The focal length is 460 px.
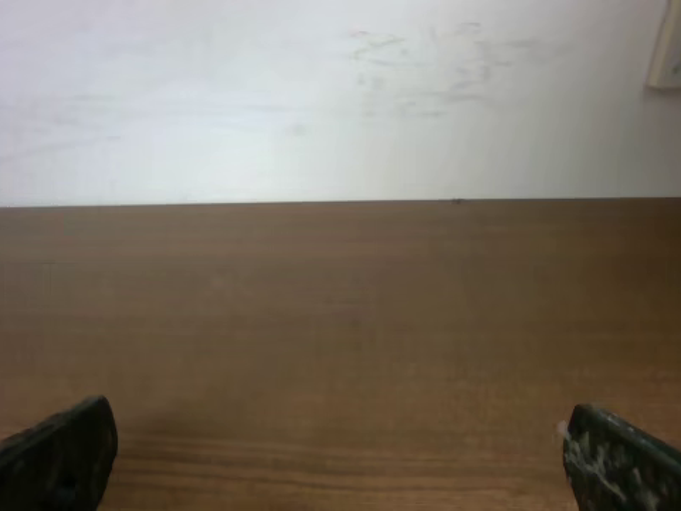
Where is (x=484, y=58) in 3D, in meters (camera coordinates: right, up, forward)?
(0.169, 0.230, 0.536)

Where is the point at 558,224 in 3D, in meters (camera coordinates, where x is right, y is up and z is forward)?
(0.261, 0.037, 0.548)

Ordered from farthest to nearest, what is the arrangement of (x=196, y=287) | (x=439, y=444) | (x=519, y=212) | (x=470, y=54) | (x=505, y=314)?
(x=519, y=212) → (x=470, y=54) → (x=196, y=287) → (x=505, y=314) → (x=439, y=444)

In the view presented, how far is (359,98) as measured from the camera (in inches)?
22.24

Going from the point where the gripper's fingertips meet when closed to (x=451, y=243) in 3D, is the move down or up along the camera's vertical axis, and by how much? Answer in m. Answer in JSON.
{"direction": "up", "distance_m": 0.048}

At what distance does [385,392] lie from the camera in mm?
329

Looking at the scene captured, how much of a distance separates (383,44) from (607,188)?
1.146 ft

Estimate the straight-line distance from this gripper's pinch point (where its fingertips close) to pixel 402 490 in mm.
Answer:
199

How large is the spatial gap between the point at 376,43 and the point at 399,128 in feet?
0.34

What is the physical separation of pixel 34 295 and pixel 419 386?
0.38m

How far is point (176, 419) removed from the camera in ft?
1.03

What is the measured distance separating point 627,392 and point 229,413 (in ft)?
0.91

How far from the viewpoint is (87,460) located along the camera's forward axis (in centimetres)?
8.5

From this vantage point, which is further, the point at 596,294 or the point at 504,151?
the point at 504,151

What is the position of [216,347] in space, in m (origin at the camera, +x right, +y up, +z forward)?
(-0.101, -0.075, 0.378)

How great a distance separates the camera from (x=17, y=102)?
587 mm

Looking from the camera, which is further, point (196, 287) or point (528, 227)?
point (528, 227)

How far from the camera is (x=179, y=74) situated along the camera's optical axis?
56.1 centimetres

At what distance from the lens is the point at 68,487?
0.263ft

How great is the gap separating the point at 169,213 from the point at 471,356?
439mm

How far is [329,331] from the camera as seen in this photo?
390mm

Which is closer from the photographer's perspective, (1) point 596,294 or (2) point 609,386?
(2) point 609,386

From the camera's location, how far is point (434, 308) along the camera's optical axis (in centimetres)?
41.3

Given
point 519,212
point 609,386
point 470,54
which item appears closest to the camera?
point 609,386

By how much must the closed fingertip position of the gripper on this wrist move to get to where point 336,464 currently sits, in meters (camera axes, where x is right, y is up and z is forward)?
(-0.003, -0.093, 0.185)

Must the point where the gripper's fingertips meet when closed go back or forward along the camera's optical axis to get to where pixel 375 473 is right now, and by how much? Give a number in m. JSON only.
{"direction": "forward", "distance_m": 0.178}

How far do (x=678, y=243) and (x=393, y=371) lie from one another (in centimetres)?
37.6
